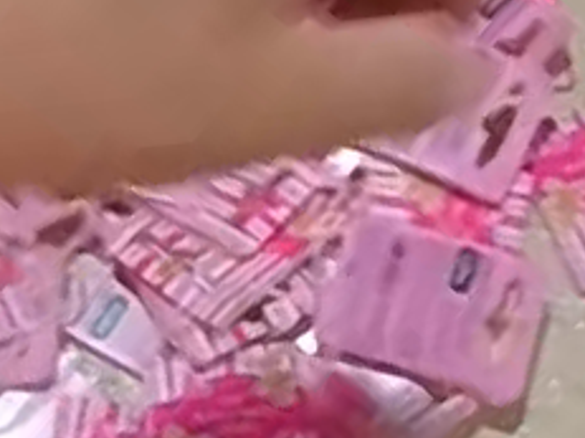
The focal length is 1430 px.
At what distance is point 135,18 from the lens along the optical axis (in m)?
0.222

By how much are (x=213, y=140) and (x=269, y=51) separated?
0.055 feet

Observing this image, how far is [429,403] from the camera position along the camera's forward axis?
40.6cm

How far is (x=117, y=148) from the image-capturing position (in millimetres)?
227

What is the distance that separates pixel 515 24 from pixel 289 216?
0.322 ft

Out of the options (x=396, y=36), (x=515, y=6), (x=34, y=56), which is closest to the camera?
(x=34, y=56)

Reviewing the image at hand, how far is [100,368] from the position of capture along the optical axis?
419 mm

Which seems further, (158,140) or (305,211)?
(305,211)

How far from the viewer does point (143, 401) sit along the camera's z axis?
15.81 inches

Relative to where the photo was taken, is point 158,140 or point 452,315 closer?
point 158,140

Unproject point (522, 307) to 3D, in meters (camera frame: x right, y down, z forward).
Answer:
(0.067, 0.026, 0.419)

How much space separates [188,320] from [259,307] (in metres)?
0.023

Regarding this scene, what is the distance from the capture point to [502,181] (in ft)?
1.436

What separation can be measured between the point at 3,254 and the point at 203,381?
7.2cm

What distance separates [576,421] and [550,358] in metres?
0.020

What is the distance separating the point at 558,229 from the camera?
0.440 metres

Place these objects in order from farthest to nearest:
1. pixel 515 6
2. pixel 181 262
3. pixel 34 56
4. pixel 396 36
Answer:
pixel 515 6
pixel 181 262
pixel 396 36
pixel 34 56

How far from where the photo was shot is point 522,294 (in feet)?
1.379

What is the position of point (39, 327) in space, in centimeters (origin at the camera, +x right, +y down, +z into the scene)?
(-7.3, 3.1, 40.7)

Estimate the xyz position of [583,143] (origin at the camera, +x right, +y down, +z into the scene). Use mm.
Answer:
(91, -24, 454)

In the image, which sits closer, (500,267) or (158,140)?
(158,140)

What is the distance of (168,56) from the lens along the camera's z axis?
0.735ft

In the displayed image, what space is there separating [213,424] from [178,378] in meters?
0.017
